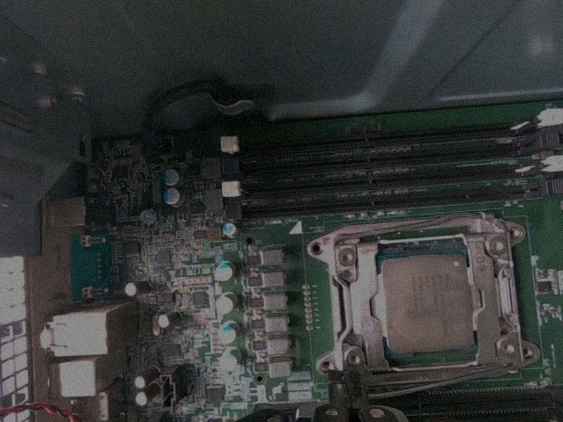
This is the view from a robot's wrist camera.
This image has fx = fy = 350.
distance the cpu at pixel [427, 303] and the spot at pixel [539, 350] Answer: The vector from the cpu at pixel [427, 303] to the spot at pixel [539, 350] has a length of 0.06 meters.
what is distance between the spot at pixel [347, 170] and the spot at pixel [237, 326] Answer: The distance of the spot at pixel [347, 170] from the spot at pixel [237, 326] is about 0.09 meters.
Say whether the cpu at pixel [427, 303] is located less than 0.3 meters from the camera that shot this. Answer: yes
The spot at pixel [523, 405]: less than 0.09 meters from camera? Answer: no
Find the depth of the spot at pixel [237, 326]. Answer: Seen from the camera, the spot at pixel [237, 326] lies at a depth of 0.17 meters.
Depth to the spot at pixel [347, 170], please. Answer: The distance from the camera to the spot at pixel [347, 170] is 0.17 meters.
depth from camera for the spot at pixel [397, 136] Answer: The range from the camera to the spot at pixel [397, 136] is 0.17 meters.
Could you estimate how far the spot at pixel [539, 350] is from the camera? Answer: The spot at pixel [539, 350] sits 0.16 meters from the camera.
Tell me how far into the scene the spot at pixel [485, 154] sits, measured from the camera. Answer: The spot at pixel [485, 154] sits 0.16 meters from the camera.
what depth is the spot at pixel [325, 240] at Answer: The camera is separated from the spot at pixel [325, 240] by 0.17 meters.
